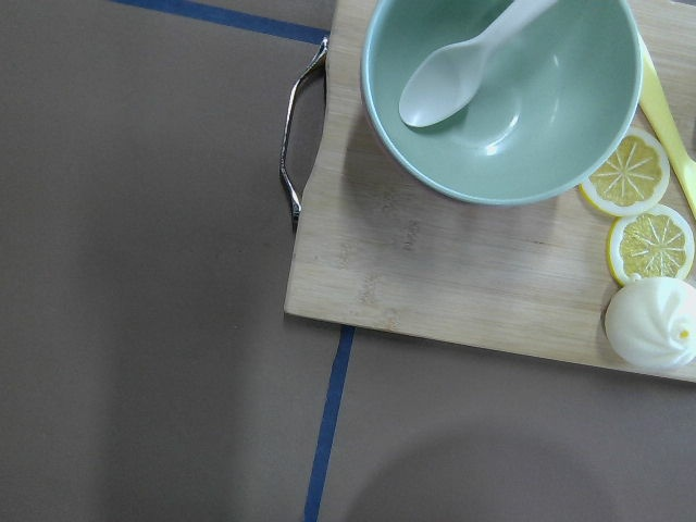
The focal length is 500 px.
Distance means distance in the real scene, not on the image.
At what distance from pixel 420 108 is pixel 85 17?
216mm

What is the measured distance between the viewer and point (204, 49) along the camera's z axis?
12.43 inches

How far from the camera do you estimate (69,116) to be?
0.31 m

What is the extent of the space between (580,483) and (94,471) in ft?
1.05

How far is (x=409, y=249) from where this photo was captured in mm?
315

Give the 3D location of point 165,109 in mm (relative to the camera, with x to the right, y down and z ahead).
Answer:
(-115, -94, 316)

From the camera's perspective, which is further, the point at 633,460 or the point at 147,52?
the point at 633,460

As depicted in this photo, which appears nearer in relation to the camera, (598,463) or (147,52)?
(147,52)

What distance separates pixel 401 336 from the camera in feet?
1.07

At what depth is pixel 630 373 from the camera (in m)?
0.33

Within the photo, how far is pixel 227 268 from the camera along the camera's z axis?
32.2 cm

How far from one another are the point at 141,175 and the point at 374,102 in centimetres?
16.1

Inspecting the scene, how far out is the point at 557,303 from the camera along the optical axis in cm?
32.1

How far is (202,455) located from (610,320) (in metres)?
0.27

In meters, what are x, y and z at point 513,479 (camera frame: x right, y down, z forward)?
(0.109, 0.146, 0.334)

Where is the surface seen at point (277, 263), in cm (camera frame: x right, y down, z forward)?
(-4.6, 0.3, 32.3)

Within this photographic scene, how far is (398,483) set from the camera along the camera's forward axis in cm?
33.1

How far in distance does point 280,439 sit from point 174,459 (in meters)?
0.07

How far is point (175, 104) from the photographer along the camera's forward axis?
1.038 feet

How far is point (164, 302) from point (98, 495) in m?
0.13
